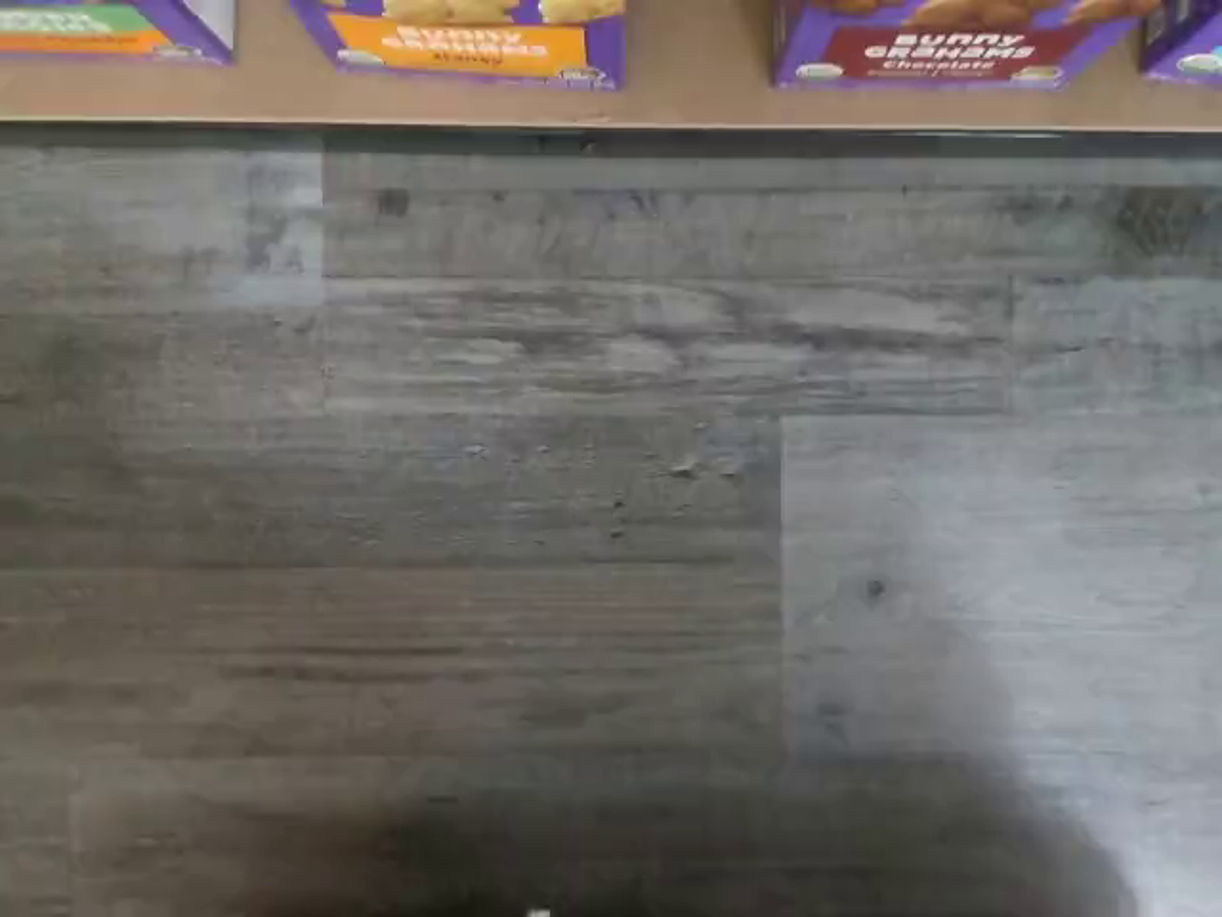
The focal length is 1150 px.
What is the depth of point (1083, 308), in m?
0.627
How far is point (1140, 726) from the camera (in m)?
0.630
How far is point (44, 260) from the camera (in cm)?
62.1
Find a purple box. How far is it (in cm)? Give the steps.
Pixel: (554, 42)
Edge pixels: (319, 44), (625, 44)
Size in the image = 625 - 319 = 306 px
True size ~ 13.6 cm
Depth = focal length * true size / size in the image = 1150 * 13.6 / 306 = 51.1 cm
